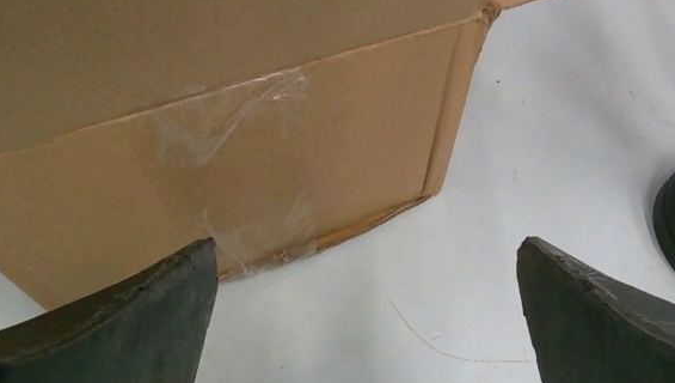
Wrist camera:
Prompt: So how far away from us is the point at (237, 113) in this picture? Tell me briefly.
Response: The point at (237, 113) sits about 180 millimetres away.

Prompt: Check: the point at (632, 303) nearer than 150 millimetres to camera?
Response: yes

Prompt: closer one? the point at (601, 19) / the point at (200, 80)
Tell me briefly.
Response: It looks like the point at (200, 80) is nearer.

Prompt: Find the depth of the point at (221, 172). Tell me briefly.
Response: I'd estimate 203 millimetres.

